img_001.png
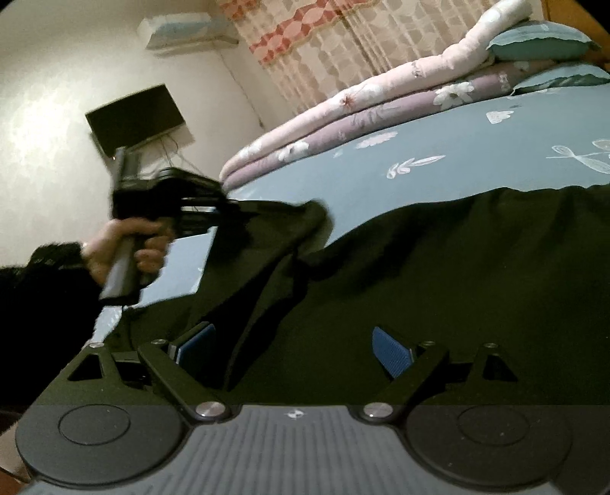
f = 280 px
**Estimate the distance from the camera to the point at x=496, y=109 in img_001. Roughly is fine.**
The depth is 0.50m.

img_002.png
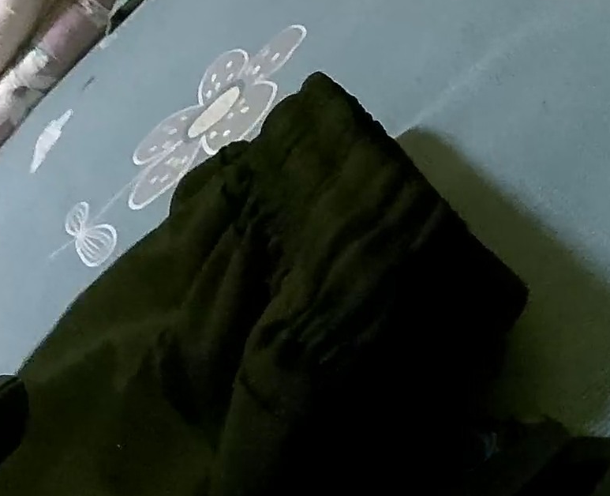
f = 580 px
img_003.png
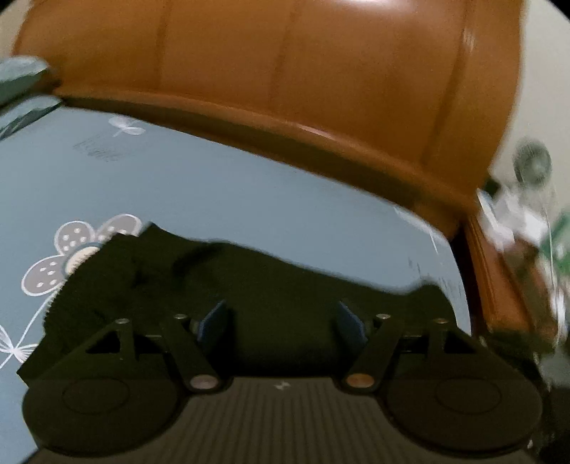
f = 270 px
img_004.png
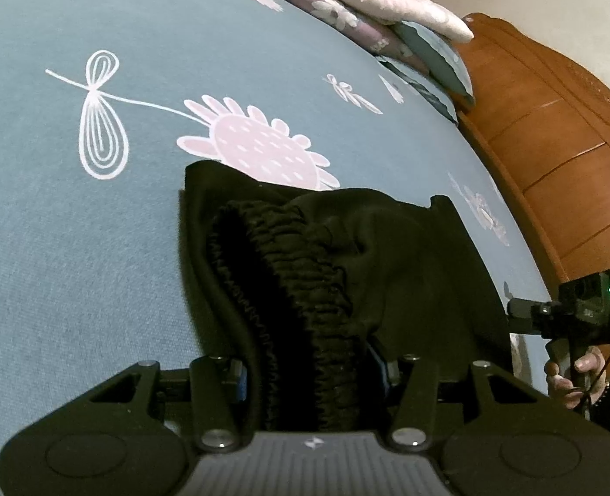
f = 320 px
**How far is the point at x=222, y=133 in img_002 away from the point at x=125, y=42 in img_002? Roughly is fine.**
I'd say 0.48m.

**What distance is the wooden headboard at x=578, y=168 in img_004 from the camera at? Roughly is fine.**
Estimated at 0.72m.

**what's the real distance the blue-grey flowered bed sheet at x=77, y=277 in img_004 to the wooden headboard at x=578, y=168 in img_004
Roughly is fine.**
My estimate is 1.18m.

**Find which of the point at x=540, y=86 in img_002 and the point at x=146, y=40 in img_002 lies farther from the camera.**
The point at x=146, y=40 in img_002 is deeper.

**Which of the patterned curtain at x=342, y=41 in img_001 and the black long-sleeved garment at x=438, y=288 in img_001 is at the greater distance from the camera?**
The farther one is the patterned curtain.

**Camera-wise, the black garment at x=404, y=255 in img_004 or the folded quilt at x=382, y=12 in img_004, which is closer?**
It looks like the black garment is nearer.

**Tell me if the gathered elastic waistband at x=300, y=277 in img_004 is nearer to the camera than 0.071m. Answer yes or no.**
No

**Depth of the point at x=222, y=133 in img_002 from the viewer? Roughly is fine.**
Around 0.34m.

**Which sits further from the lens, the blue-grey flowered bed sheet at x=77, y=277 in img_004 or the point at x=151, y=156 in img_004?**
the point at x=151, y=156 in img_004

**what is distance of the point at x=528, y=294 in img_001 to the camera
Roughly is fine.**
Looks like 0.12m.

